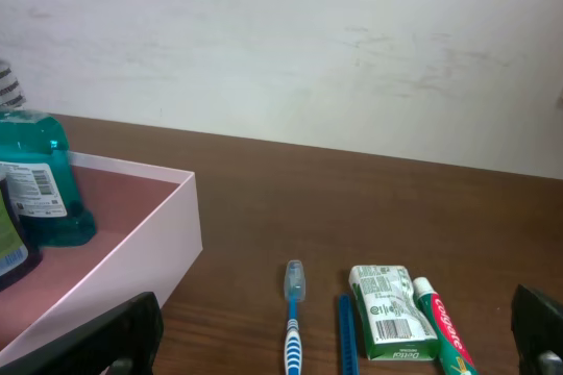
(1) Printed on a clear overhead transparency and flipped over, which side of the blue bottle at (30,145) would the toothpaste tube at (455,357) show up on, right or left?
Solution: left
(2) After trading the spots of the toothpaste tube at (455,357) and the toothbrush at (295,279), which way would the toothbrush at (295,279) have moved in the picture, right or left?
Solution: right
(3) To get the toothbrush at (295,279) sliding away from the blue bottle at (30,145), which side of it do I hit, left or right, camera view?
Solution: left
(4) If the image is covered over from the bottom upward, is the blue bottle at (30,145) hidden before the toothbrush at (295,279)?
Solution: no
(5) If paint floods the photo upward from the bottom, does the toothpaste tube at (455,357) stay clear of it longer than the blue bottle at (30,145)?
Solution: no
